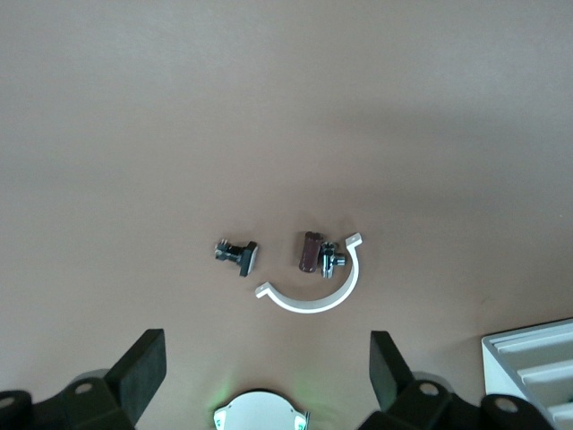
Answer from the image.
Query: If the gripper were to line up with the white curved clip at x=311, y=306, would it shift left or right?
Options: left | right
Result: right
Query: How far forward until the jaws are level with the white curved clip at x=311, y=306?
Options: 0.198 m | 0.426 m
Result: 0.426 m
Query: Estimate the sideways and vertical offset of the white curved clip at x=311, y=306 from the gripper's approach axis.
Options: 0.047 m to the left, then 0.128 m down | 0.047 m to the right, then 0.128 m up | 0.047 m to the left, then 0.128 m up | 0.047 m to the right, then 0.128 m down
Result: 0.047 m to the right, then 0.128 m down
